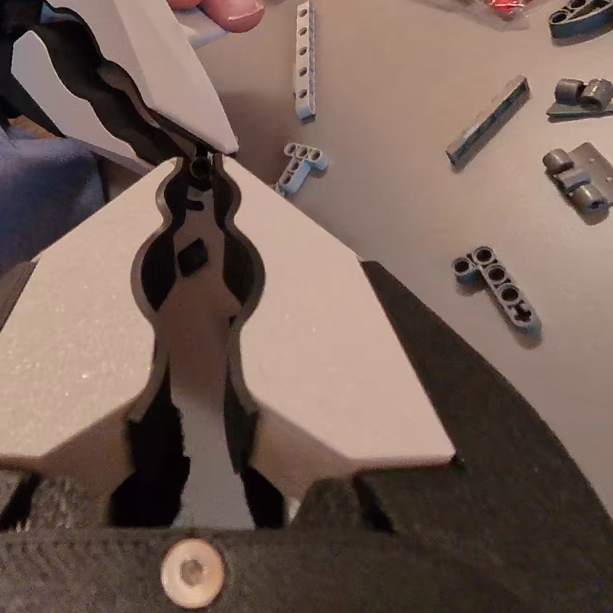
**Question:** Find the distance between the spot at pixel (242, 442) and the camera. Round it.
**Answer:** about 8 centimeters

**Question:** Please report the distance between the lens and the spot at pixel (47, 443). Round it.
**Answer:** about 6 centimeters

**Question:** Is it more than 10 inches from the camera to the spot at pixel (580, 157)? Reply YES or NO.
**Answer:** NO

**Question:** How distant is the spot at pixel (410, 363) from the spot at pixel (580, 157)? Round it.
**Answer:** about 15 centimeters

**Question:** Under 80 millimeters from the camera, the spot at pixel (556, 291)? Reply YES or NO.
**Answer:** NO

